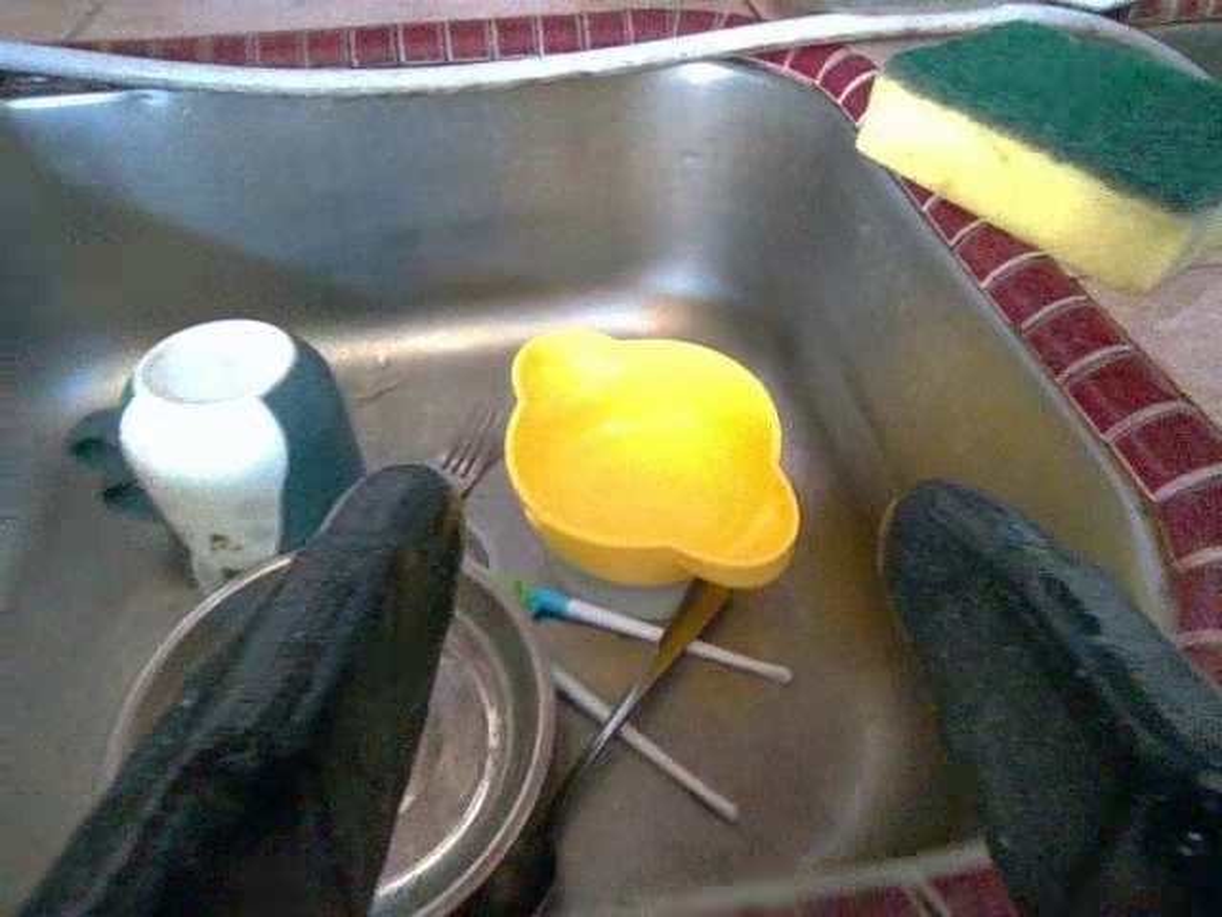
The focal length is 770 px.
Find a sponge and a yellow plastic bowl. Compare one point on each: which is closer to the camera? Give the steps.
Sponge: pixel (1079, 144), depth ≈ 19.6 cm
Yellow plastic bowl: pixel (642, 444), depth ≈ 30.3 cm
Depths: 19.6 < 30.3
Closer to the camera: sponge
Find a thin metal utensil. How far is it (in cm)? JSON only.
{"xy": [531, 858], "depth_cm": 25.8}
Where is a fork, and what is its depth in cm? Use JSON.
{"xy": [472, 449], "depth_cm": 36.3}
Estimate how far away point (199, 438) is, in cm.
25.8
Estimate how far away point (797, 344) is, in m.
0.335
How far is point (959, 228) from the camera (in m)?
0.226
